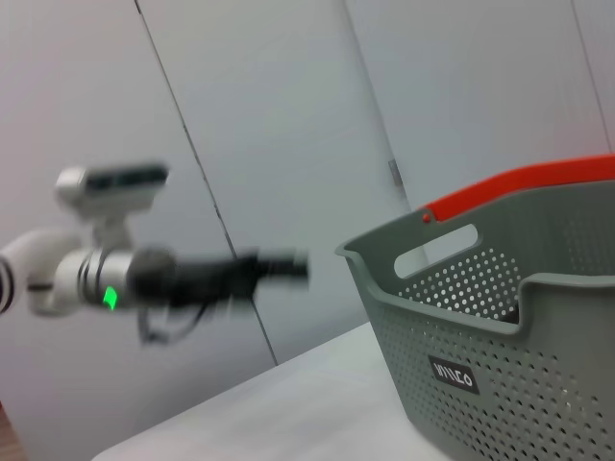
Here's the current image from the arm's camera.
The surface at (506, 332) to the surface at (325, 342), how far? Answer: 65.9 cm
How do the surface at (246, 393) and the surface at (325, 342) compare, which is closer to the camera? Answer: the surface at (246, 393)
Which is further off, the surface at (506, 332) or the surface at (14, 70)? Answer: the surface at (14, 70)
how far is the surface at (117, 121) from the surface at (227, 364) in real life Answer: 42.9 cm
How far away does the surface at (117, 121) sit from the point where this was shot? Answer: 90.1 cm
